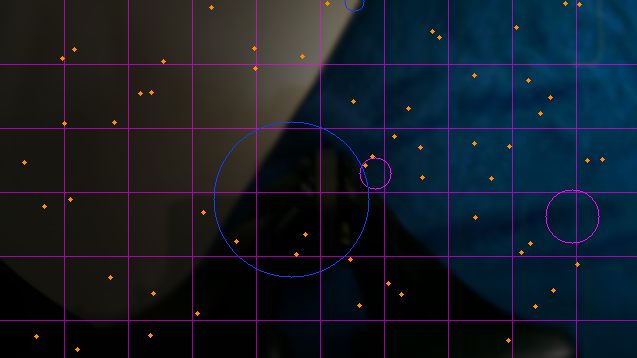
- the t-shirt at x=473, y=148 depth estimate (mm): 116
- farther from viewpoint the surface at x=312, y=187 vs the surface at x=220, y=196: surface at x=220, y=196
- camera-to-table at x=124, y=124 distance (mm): 135
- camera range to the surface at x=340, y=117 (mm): 121
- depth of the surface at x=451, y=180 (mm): 117
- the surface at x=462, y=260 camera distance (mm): 116
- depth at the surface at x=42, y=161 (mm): 142
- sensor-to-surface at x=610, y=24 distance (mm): 108
